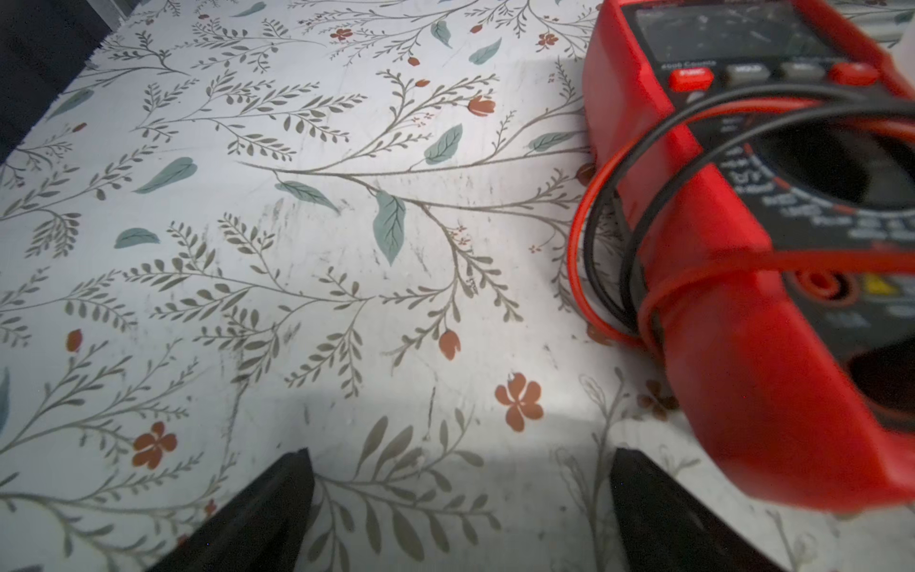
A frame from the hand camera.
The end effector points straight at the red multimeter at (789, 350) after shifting 60 millimeters right and 52 millimeters up.
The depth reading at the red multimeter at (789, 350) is 58 millimeters.
